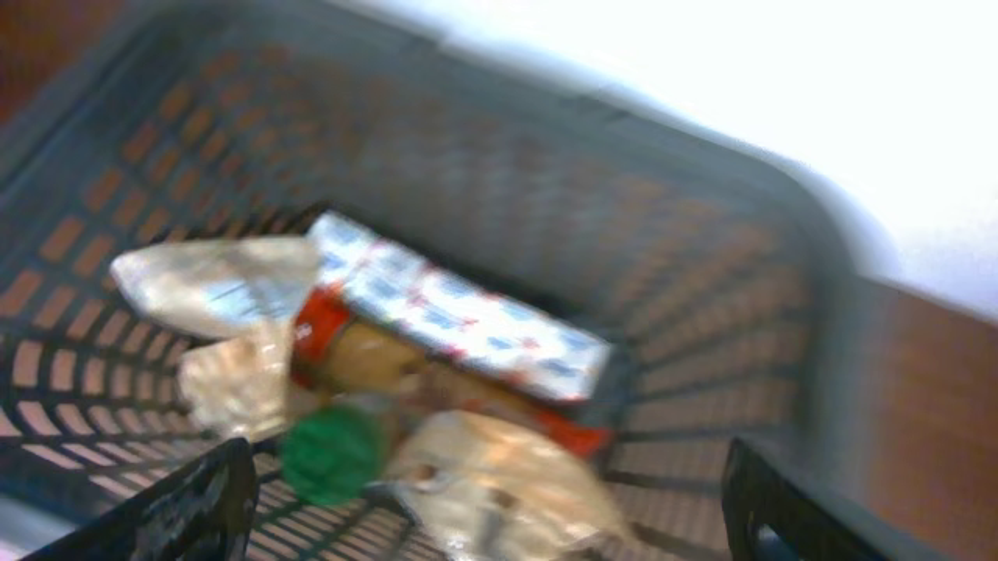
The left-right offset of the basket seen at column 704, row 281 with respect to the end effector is 14.2 cm right.
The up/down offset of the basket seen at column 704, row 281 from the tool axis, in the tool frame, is 7.5 cm down.
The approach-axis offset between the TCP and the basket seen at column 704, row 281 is 24.4 cm.
